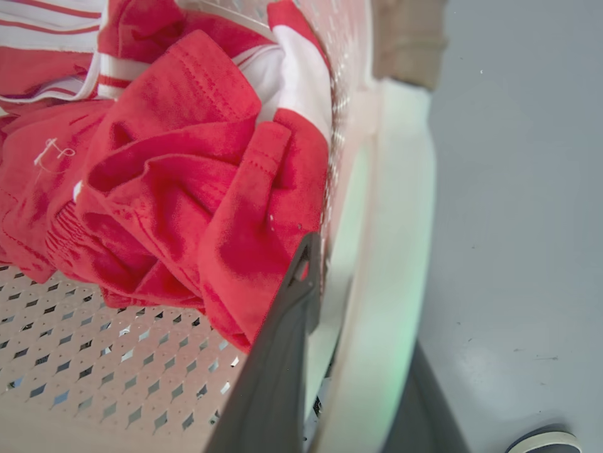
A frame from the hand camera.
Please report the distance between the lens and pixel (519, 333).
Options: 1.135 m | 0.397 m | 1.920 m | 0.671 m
0.397 m
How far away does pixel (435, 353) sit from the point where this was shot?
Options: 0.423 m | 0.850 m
0.423 m
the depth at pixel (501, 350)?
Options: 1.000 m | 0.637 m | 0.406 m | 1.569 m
0.406 m
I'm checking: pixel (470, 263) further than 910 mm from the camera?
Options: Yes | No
No
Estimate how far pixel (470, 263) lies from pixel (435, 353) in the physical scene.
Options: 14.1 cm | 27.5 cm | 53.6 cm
14.1 cm
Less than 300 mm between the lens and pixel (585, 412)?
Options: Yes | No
No
